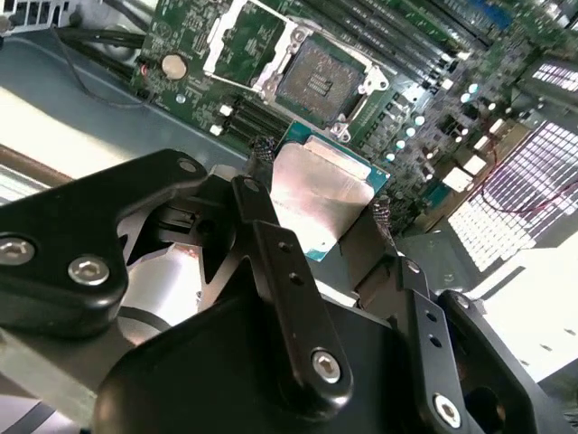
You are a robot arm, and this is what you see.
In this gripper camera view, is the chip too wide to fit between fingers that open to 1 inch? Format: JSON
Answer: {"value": true}
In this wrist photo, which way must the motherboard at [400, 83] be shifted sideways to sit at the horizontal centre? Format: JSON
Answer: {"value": "left"}
